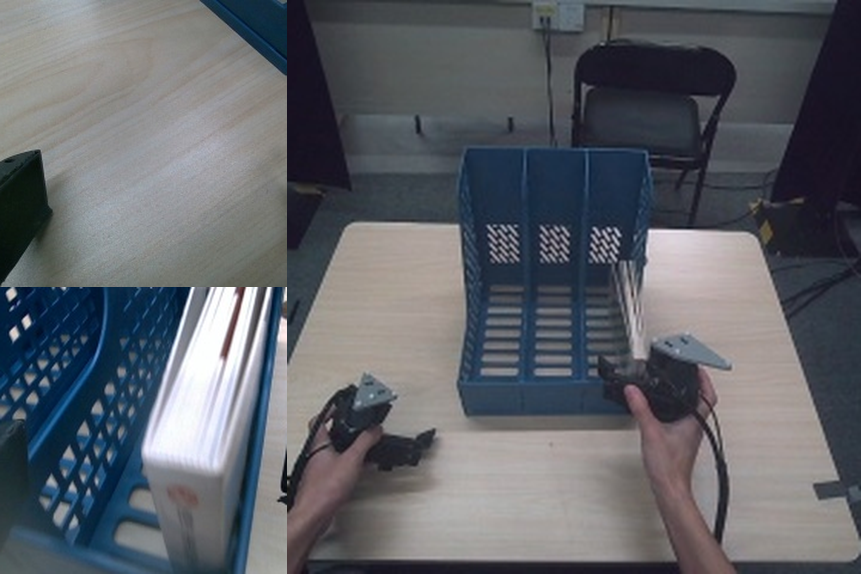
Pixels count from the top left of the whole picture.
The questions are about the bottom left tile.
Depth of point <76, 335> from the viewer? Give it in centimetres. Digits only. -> 29.6
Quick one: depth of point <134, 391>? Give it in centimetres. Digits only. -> 22.5
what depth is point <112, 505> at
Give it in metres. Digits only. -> 0.212
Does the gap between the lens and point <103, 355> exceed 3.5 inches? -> yes
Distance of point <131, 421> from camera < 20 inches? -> yes
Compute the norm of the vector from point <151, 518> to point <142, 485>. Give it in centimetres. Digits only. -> 2.5
